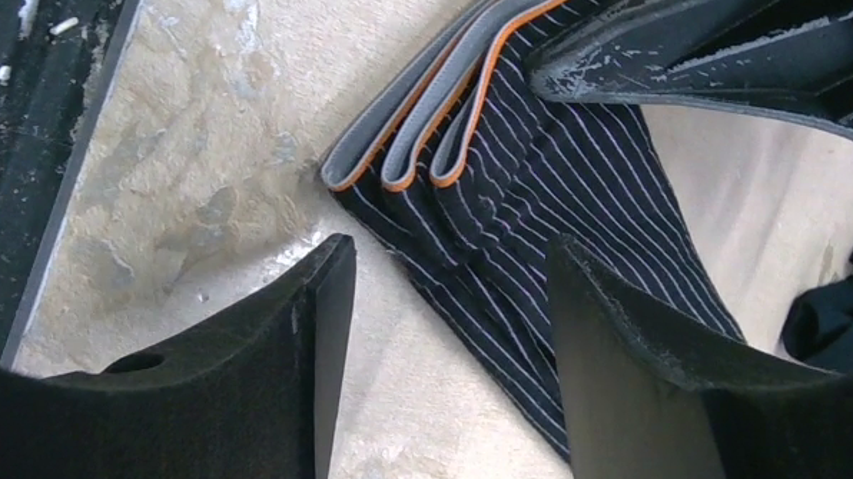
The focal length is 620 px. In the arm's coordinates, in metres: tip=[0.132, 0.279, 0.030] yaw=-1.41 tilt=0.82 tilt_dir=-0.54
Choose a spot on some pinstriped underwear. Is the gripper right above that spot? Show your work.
Pinstriped underwear: at (473, 170)
Going straight down, the gripper lands at: (422, 229)
Error right in the picture ≈ 0.013 m
Error up in the picture ≈ 0.014 m
Picture right, in the arm's axes = (cos(yaw), sin(yaw)) = (cos(-1.41), sin(-1.41)) = (0.160, -0.987)
Picture up, in the arm's axes = (-sin(yaw), cos(yaw)) = (0.987, 0.160)
Move = error right × picture right + error up × picture up = 0.013 × (0.160, -0.987) + 0.014 × (0.987, 0.160) = (0.016, -0.011) m
Target = tip + move = (0.132, 0.279) + (0.016, -0.011) = (0.148, 0.268) m
Distance to move = √(0.016² + (-0.011)²) = 0.019 m
Lined up (within 0.02 m)? 0.019 < 0.02, so yes
